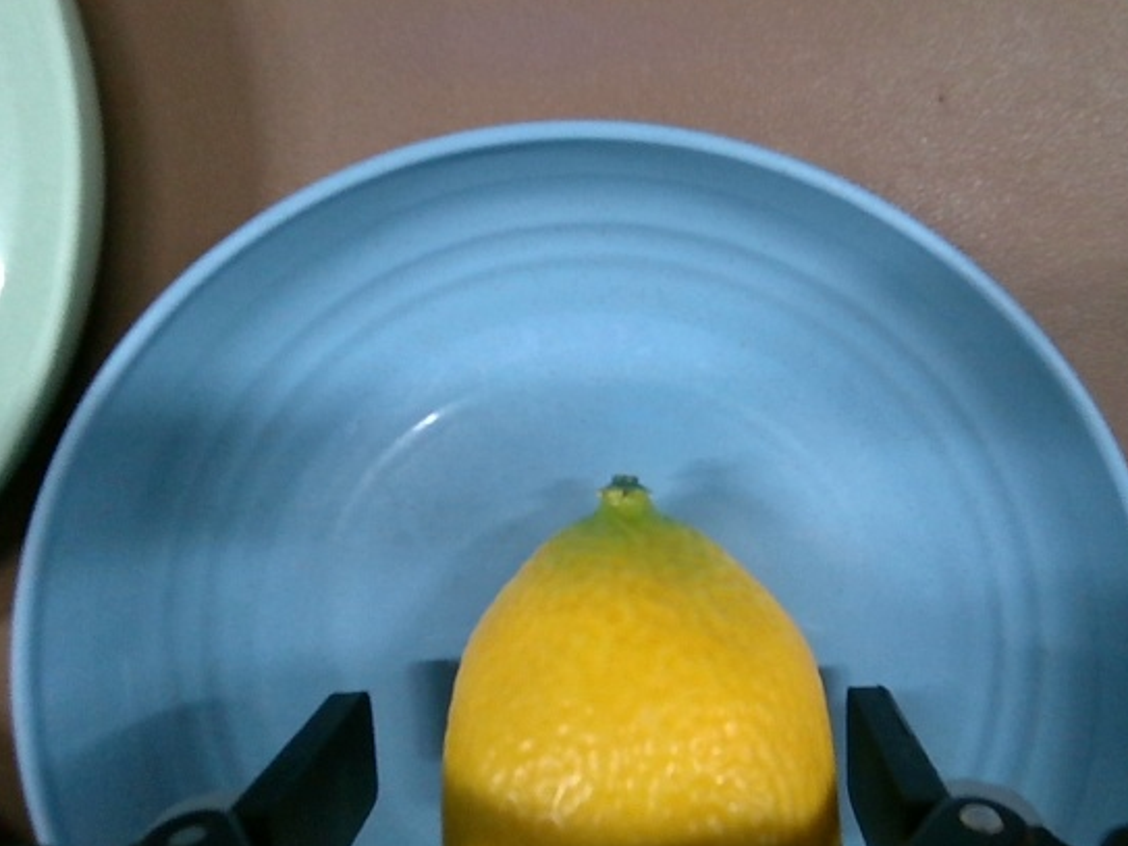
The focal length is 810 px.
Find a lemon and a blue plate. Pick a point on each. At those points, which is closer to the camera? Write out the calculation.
Lemon: at (640, 734), depth ~ 10.0 cm
Blue plate: at (404, 373), depth ~ 14.7 cm
Depths: 10.0 < 14.7
Closer: lemon
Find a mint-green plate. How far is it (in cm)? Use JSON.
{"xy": [48, 144], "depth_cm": 13.4}
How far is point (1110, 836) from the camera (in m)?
0.099
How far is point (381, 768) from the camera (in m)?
0.159
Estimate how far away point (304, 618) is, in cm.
15.4
